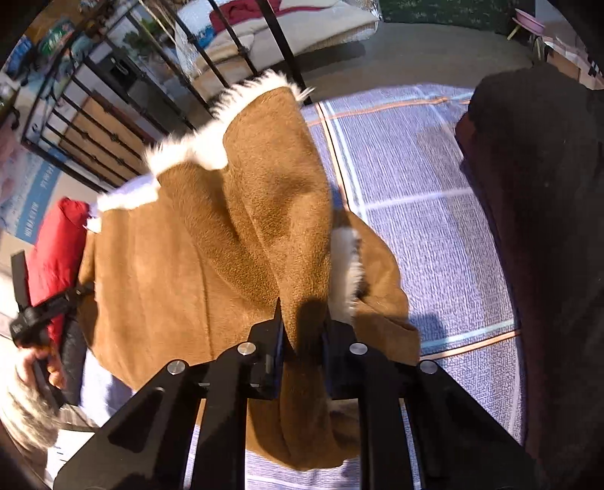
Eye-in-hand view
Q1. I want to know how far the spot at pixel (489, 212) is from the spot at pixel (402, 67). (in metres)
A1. 1.40 metres

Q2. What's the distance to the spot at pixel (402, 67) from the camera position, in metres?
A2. 1.02 metres

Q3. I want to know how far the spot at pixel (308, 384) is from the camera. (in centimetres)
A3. 10 centimetres

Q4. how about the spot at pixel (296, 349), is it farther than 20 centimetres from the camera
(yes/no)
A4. No

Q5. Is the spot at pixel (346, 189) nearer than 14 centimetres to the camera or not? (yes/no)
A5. No

